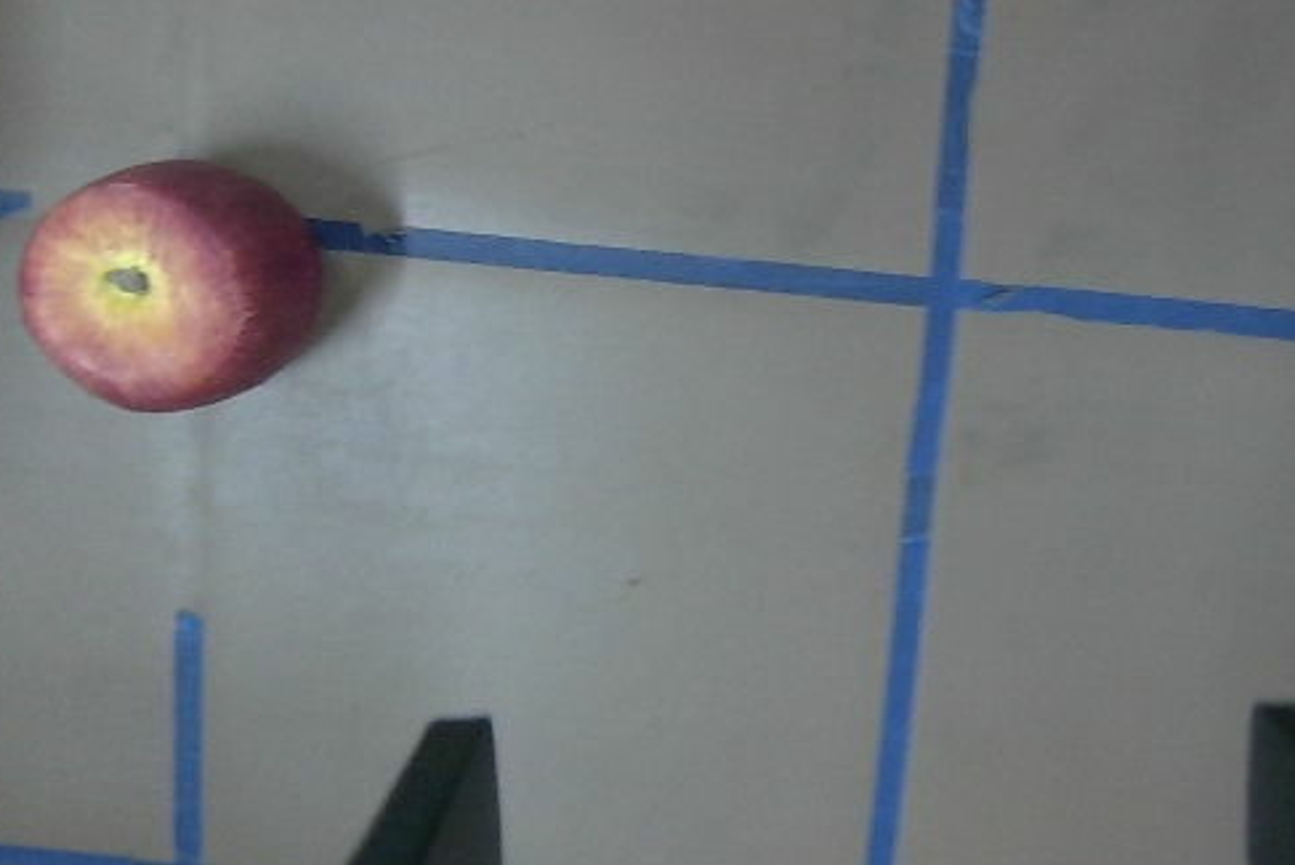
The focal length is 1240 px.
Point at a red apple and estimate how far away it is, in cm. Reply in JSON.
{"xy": [168, 280], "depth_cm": 34.8}
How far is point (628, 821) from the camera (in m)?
0.437
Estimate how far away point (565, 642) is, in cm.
42.7
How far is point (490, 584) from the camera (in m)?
0.424
